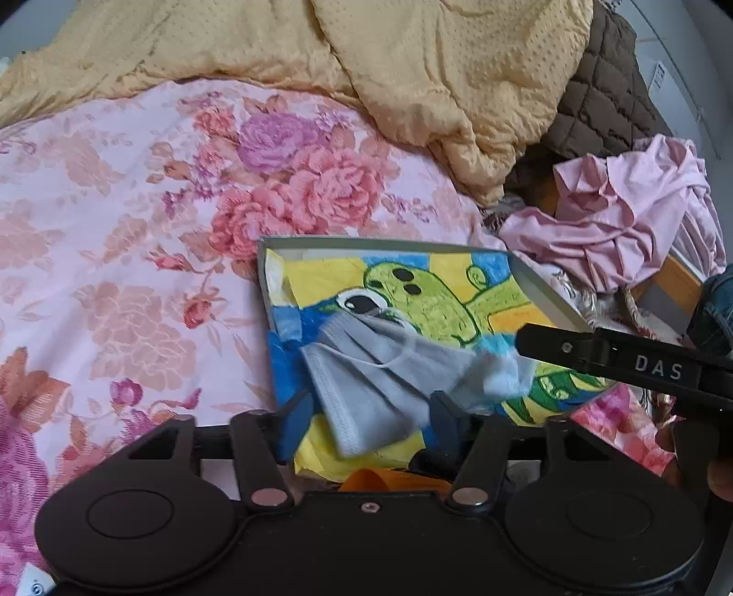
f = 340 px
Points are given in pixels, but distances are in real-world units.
The distance from the point at [471, 57] to the point at [124, 263] is 77.2 cm.
The actual distance between the point at [388, 315] and the point at [242, 372] is close to 15.3 cm.
Seen from the camera, the point at [471, 57] lies at a depth of 58.1 cm.
The point at [412, 135] and the point at [290, 46] sit about 27.0 cm from each other.
